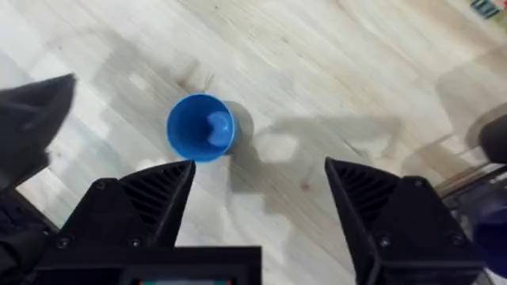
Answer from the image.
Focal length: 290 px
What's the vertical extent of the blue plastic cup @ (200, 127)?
9.4 cm
